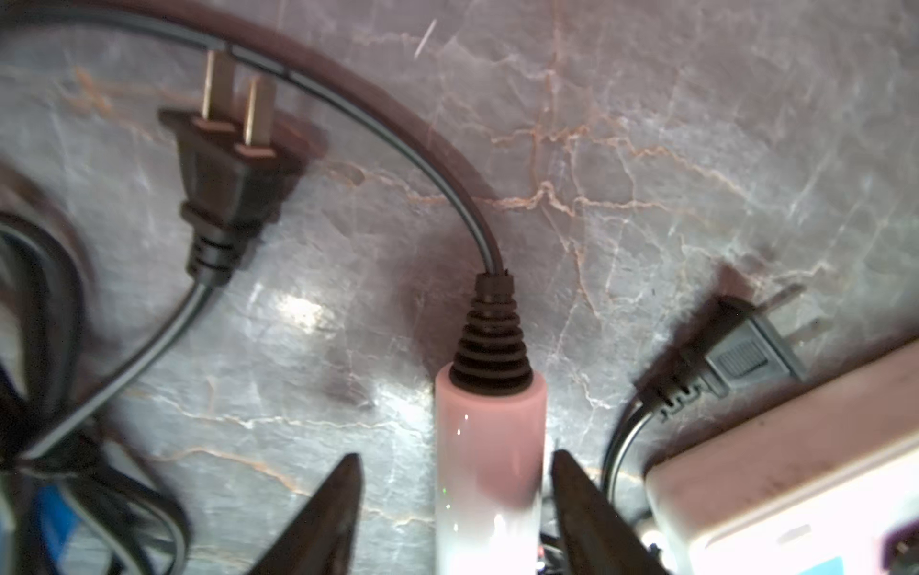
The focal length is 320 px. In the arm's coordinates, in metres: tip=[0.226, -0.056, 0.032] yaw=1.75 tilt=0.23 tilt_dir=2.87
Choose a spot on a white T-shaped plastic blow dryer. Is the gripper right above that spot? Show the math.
White T-shaped plastic blow dryer: pixel (489, 437)
Where the gripper would land: (456, 468)
Error right in the image: about 0.009 m
Error up in the image: about 0.015 m
Image right, in the arm's axes = (cos(yaw), sin(yaw)) = (cos(1.75), sin(1.75)) = (-0.178, 0.984)
Image up, in the arm's axes = (-sin(yaw), cos(yaw)) = (-0.984, -0.178)
Move = error right * image right + error up * image up = 0.009 * (-0.178, 0.984) + 0.015 * (-0.984, -0.178) = (-0.016, 0.006) m
Goal = tip + move = (0.226, -0.056) + (-0.016, 0.006) = (0.210, -0.050) m
Length of the move = sqrt((-0.016)^2 + 0.006^2) = 0.017 m
Lined up (within 0.02 m)? 0.017 < 0.02, so yes
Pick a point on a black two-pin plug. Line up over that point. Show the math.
Black two-pin plug: pixel (224, 164)
Where the gripper would land: (456, 468)
Error right in the image: about -0.054 m
Error up in the image: about 0.080 m
Image right, in the arm's axes = (cos(yaw), sin(yaw)) = (cos(1.75), sin(1.75)) = (-0.178, 0.984)
Image up, in the arm's axes = (-sin(yaw), cos(yaw)) = (-0.984, -0.178)
Move = error right * image right + error up * image up = -0.054 * (-0.178, 0.984) + 0.080 * (-0.984, -0.178) = (-0.069, -0.067) m
Goal = tip + move = (0.226, -0.056) + (-0.069, -0.067) = (0.157, -0.123) m
Length of the move = sqrt((-0.069)^2 + (-0.067)^2) = 0.096 m
Lined up to begin with (within 0.02 m)? 0.096 >= 0.02, so no
